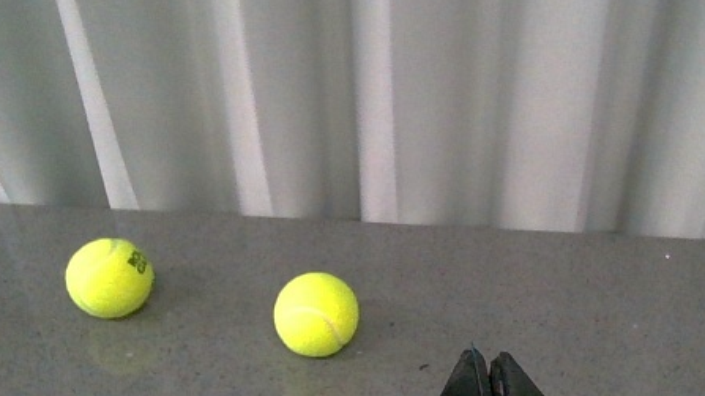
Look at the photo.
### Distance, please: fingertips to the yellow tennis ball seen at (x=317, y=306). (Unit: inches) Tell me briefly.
approx 15.7 inches

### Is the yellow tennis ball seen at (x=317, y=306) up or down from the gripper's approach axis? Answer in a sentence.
Move the gripper down.

